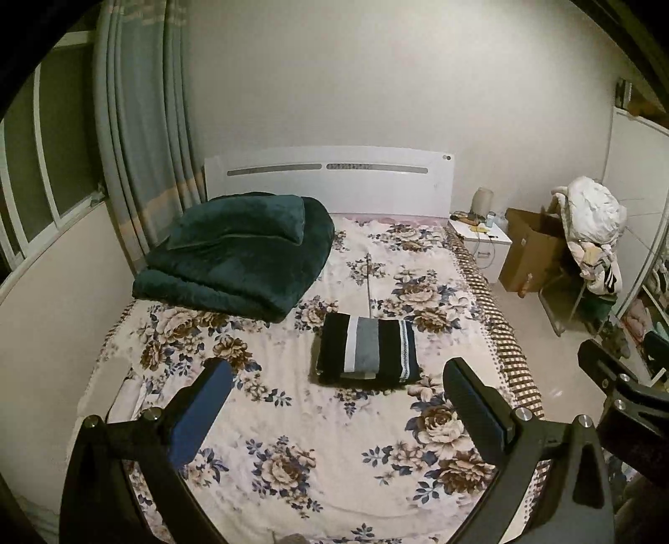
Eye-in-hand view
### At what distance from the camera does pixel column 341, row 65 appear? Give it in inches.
43.8 in

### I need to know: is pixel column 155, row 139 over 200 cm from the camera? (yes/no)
no

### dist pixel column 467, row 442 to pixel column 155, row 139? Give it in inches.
76.1 in

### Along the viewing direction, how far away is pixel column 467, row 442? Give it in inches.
20.7 in

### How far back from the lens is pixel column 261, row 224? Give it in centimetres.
105.0 cm

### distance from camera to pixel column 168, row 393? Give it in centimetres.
62.2 cm

